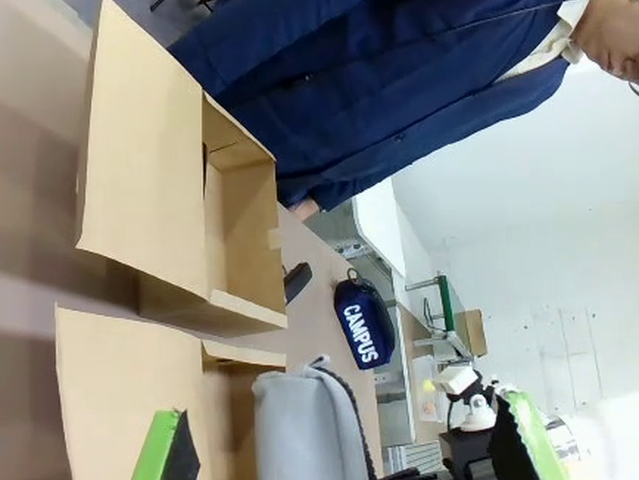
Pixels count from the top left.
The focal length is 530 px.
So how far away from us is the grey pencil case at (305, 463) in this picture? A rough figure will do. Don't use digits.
Forty-four centimetres
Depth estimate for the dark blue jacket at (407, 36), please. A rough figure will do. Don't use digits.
Seventy-two centimetres
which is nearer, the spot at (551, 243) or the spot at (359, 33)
The spot at (359, 33)
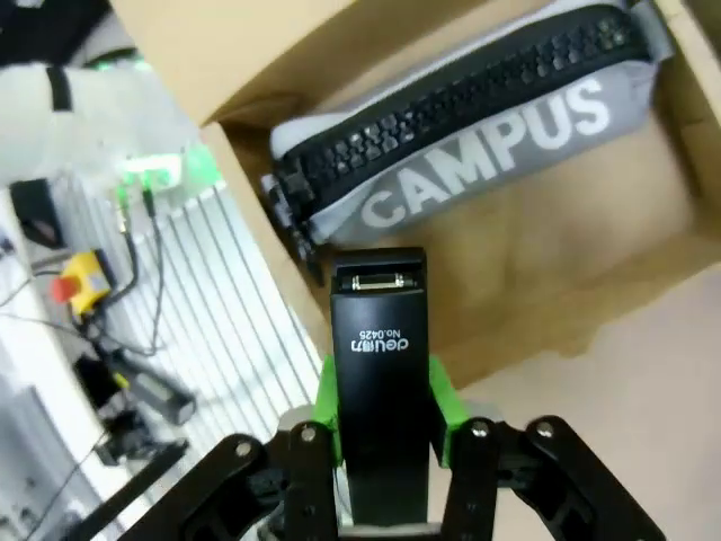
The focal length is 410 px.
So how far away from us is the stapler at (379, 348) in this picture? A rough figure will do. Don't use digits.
Eleven centimetres
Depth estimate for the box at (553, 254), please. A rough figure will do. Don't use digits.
Twenty-four centimetres
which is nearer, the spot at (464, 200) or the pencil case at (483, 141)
The pencil case at (483, 141)
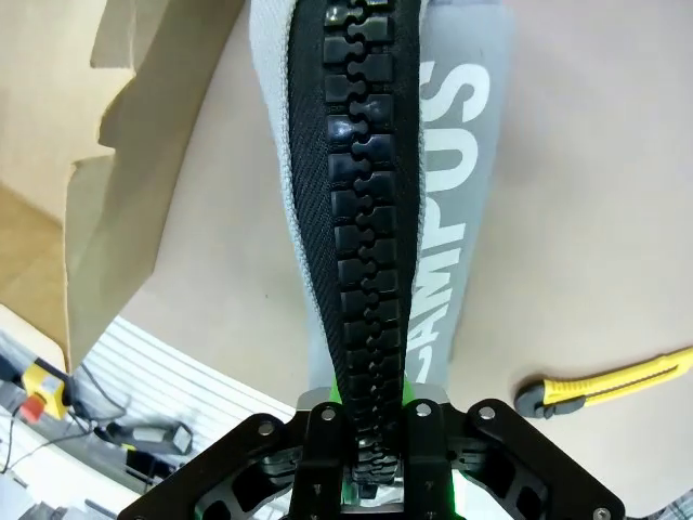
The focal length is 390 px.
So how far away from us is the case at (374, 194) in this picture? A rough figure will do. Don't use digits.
Eight centimetres
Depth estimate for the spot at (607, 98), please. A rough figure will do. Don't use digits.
Thirteen centimetres
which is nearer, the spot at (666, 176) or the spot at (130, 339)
The spot at (666, 176)
